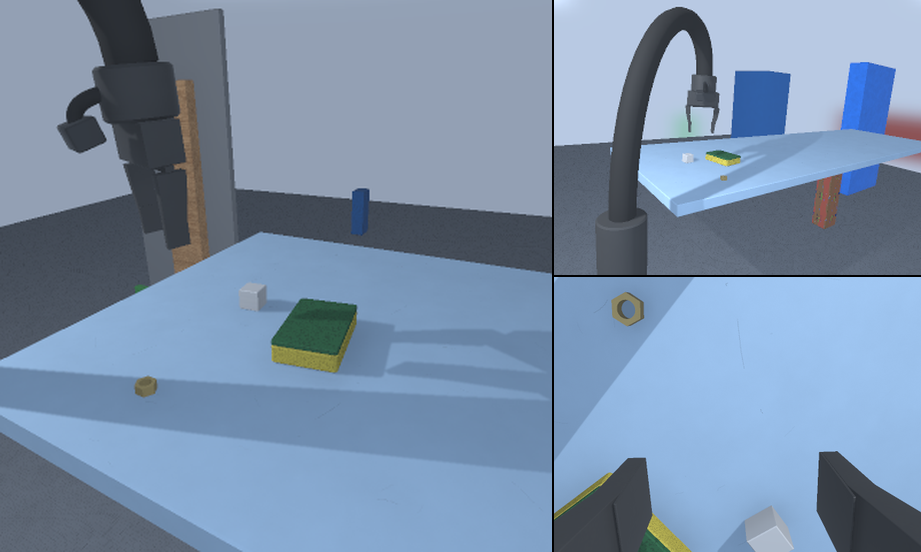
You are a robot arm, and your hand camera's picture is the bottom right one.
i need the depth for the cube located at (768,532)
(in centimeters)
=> 24.7 cm
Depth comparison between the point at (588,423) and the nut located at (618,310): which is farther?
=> The point at (588,423)
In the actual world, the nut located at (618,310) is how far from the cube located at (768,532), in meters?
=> 0.202 m
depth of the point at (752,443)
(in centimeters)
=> 25.2 cm
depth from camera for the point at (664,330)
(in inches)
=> 8.7 in
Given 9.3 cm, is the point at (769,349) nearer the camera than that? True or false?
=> False
